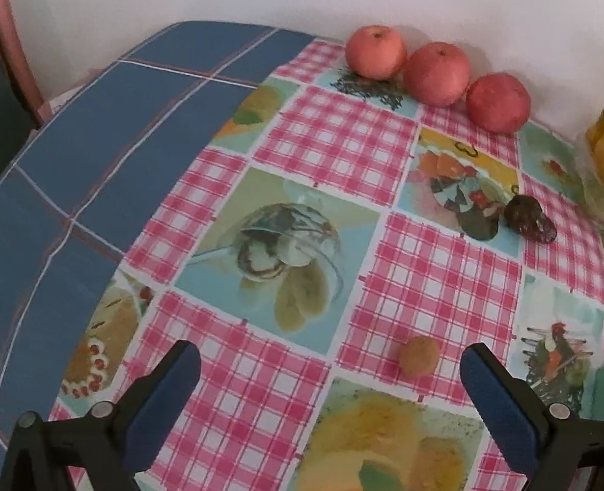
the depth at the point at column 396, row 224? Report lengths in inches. 9
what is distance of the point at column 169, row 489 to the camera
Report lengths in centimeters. 14
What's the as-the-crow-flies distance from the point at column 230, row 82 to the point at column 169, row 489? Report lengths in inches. 15
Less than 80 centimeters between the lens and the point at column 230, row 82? Yes
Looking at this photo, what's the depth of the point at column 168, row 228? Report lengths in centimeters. 23
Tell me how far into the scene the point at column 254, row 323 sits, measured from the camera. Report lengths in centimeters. 20
